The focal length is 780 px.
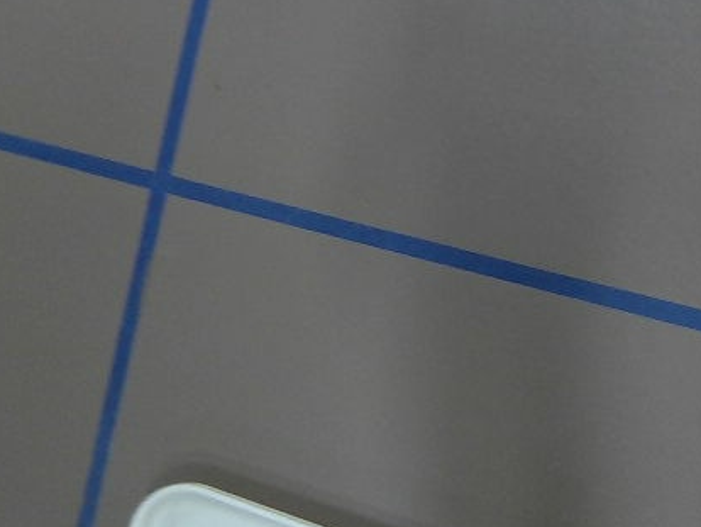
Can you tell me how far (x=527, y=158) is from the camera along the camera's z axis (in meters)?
0.380

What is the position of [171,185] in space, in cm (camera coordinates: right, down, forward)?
(-9.7, -4.3, 43.3)

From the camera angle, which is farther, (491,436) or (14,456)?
(14,456)

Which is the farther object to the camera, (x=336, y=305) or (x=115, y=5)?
(x=115, y=5)

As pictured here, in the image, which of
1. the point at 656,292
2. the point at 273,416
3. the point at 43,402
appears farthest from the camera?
the point at 43,402

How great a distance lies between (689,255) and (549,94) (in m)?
0.103

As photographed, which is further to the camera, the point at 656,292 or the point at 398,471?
the point at 398,471

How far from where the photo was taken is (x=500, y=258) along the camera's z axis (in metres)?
0.386

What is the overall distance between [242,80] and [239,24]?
0.100 feet

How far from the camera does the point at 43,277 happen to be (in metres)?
0.457

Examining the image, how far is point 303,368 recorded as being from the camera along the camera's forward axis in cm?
41.7

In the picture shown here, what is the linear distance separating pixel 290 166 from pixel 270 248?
0.146 feet

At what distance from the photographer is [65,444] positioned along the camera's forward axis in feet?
1.501

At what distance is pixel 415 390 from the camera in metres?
0.401

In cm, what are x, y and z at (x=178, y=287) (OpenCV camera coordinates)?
(-9.3, 1.2, 43.5)

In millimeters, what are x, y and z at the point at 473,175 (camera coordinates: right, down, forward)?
(62, -44, 387)

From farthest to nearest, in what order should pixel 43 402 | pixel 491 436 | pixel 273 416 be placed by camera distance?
pixel 43 402 > pixel 273 416 > pixel 491 436

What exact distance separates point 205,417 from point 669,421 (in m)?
0.238

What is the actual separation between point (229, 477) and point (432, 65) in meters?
0.241

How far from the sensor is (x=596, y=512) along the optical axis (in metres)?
0.379

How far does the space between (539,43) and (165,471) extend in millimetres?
300

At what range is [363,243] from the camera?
0.405 m

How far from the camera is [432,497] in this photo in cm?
40.1
